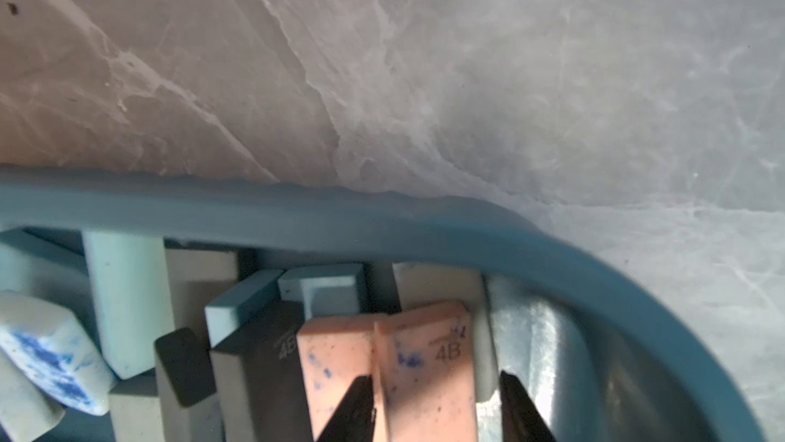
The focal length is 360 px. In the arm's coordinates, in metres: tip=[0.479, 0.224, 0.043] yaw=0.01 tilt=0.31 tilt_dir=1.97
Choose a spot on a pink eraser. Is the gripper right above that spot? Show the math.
Pink eraser: pixel (428, 378)
Spot straight below the gripper: (439, 396)
Error right in the picture ≈ -0.003 m
Error up in the picture ≈ 0.006 m
Picture right, in the arm's axes = (cos(yaw), sin(yaw)) = (cos(0.01), sin(0.01)) = (1.000, 0.010)
Picture up, in the arm's axes = (-sin(yaw), cos(yaw)) = (-0.010, 1.000)
Move = error right · picture right + error up · picture up = -0.003 · (1.000, 0.010) + 0.006 · (-0.010, 1.000) = (-0.003, 0.006) m
Goal = tip + move = (0.479, 0.224) + (-0.003, 0.006) = (0.476, 0.230) m
Length of the move = √((-0.003)² + 0.006²) = 0.007 m
Lined up (within 0.02 m)? 0.007 < 0.02, so yes
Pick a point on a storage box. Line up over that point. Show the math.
Storage box: pixel (322, 213)
Spot straight below the gripper: (439, 396)
Error right in the picture ≈ -0.011 m
Error up in the picture ≈ 0.055 m
Picture right, in the arm's axes = (cos(yaw), sin(yaw)) = (cos(0.01), sin(0.01)) = (1.000, 0.010)
Picture up, in the arm's axes = (-sin(yaw), cos(yaw)) = (-0.010, 1.000)
Move = error right · picture right + error up · picture up = -0.011 · (1.000, 0.010) + 0.055 · (-0.010, 1.000) = (-0.012, 0.055) m
Goal = tip + move = (0.479, 0.224) + (-0.012, 0.055) = (0.467, 0.279) m
Length of the move = √((-0.012)² + 0.055²) = 0.056 m
Lined up before the move (within 0.02 m)? 0.056 ≥ 0.02, so no
